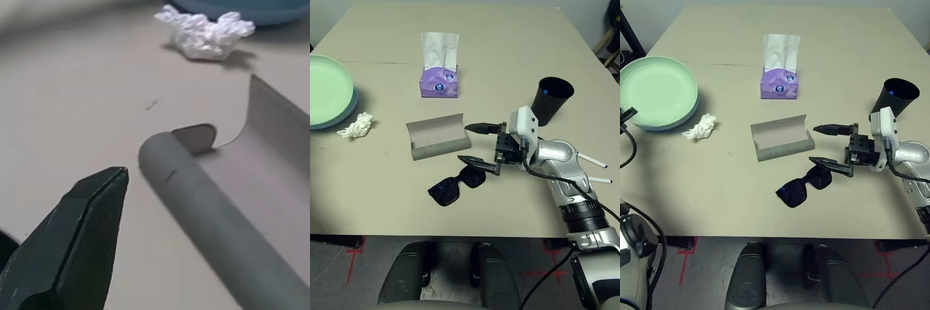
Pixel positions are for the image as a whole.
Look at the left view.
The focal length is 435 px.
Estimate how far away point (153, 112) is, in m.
0.328
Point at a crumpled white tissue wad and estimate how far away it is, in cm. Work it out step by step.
Location: (203, 31)
Endpoints: (201, 59), (205, 15)
Span in pixels = sqrt((205 - 201)^2 + (59 - 15)^2) = 44 px
True span ≈ 4.0 cm
Distance = focal length * true span / span in pixels = 435 * 4.0 / 44 = 39.5 cm
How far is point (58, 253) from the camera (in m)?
0.084
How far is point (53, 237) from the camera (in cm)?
8.9
